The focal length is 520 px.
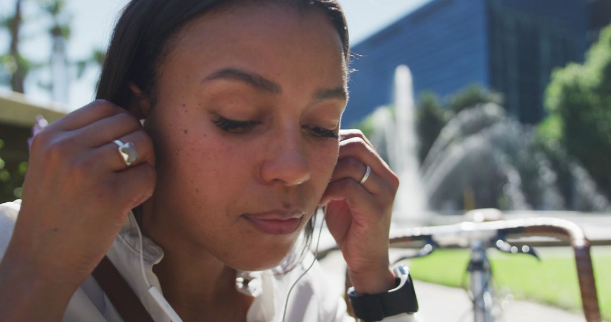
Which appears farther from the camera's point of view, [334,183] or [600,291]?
[600,291]

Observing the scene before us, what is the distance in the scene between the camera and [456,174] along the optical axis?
1658 inches

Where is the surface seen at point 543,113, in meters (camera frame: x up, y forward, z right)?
(5.85, 63.94, 29.46)

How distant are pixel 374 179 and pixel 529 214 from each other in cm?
2451

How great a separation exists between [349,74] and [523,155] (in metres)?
39.9

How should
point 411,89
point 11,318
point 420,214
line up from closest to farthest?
point 11,318 < point 420,214 < point 411,89

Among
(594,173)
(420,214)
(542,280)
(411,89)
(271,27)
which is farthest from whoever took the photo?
(411,89)

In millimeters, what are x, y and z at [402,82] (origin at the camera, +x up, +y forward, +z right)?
(6907, 45188, 8491)

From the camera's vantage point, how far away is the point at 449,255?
357 inches

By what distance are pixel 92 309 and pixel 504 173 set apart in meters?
41.7

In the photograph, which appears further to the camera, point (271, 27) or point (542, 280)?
point (542, 280)

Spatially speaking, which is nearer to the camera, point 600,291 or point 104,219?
point 104,219

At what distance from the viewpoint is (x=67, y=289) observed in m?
1.02

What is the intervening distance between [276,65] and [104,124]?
0.41 metres

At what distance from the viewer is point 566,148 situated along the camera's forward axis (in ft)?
116

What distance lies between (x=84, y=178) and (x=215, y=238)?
1.23 feet

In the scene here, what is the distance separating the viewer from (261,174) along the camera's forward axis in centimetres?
121

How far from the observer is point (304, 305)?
5.81 ft

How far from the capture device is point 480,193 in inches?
1587

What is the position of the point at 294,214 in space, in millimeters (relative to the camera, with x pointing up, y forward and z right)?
(-135, 1291, -28)

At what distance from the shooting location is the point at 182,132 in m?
1.24

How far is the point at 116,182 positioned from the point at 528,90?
68.5 metres

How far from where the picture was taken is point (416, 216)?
17031 mm
